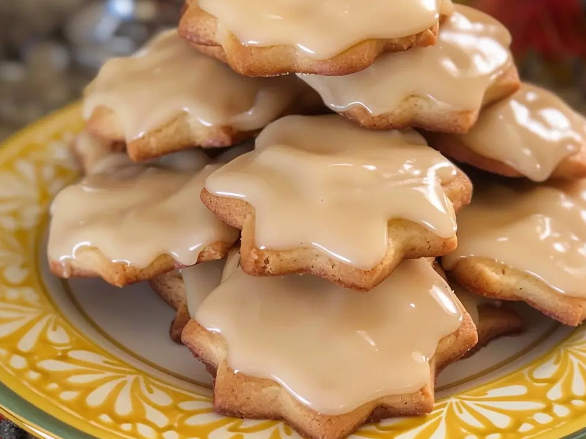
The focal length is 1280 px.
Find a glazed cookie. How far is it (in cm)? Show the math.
Position in the image: (325, 337)
Opposite edges: (193, 352), (475, 341)
Size in pixels = sqrt((475 - 193)^2 + (352 - 341)^2) = 282 px
Physical size: about 7.2 cm
Distance = focal length * physical size / size in pixels = 1280 * 7.2 / 282 = 32.7 cm
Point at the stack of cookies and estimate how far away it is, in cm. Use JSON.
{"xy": [339, 183], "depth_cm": 32.7}
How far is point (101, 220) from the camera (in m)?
0.357
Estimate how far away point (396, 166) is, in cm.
33.3
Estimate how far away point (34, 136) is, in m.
0.452
